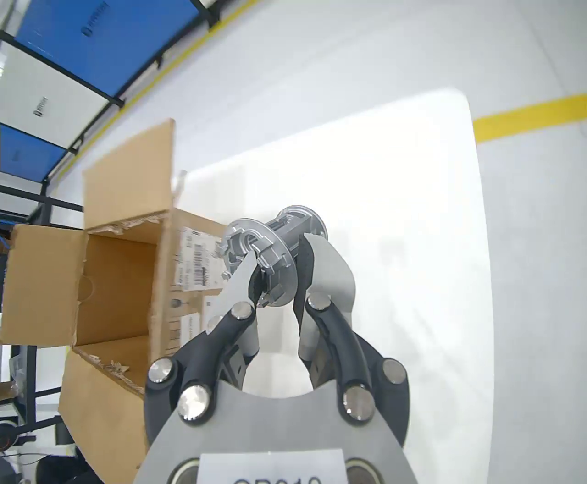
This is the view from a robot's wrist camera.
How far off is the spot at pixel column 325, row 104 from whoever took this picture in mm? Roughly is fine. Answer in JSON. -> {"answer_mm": 1100}
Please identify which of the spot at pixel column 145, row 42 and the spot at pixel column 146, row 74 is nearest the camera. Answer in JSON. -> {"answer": "spot at pixel column 145, row 42"}
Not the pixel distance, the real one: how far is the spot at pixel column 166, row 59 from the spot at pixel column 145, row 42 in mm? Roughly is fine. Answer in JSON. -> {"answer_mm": 219}
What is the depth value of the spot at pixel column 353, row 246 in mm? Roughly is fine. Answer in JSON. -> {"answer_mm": 317}
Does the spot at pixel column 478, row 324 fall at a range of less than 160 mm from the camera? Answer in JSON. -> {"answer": false}
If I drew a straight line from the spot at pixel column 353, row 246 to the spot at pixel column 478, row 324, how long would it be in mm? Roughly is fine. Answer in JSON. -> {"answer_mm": 164}
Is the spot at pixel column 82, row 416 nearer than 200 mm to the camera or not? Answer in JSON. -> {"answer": false}
